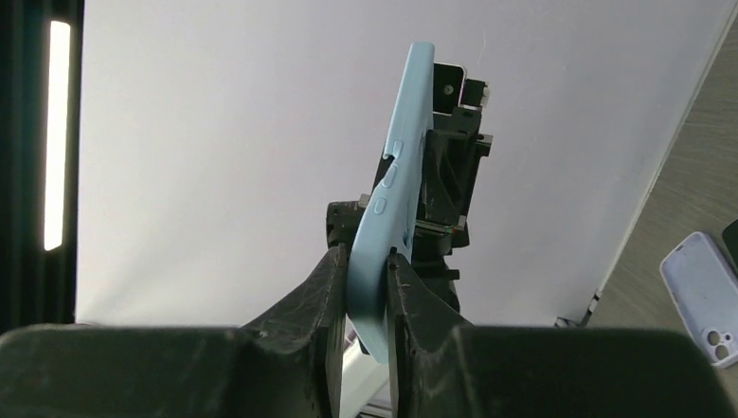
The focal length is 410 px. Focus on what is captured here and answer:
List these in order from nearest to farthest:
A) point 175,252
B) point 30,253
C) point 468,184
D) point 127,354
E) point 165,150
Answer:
point 127,354
point 468,184
point 165,150
point 175,252
point 30,253

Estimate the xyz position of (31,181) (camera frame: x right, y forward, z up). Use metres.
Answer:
(-1.678, 2.046, 0.136)

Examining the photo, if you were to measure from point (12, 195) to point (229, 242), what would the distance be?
1.896m

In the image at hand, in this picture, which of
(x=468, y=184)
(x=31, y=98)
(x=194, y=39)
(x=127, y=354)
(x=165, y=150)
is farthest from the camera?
(x=31, y=98)

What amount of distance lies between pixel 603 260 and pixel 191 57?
790mm

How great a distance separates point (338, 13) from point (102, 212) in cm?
56.3

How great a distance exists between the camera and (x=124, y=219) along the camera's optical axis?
2.526 ft

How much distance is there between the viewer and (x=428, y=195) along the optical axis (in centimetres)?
26.0

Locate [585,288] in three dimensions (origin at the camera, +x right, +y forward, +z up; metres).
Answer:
(0.398, 0.744, -0.147)

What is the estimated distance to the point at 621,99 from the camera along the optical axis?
2.120 ft

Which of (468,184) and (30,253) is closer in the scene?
(468,184)

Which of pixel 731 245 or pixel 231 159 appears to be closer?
pixel 731 245

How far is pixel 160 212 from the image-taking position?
2.494 feet

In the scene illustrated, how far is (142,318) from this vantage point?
0.834 meters

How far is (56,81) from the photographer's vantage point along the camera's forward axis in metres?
2.003

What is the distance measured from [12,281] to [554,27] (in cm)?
267.4

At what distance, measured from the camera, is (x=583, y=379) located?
0.103 feet

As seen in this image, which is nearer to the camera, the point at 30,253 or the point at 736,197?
the point at 736,197

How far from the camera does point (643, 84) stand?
63.7 cm

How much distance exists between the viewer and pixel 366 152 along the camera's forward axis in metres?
0.701

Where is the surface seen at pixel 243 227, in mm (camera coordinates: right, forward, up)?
(-232, 758, -35)

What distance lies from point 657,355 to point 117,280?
94.5 cm

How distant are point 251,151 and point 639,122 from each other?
2.120 feet
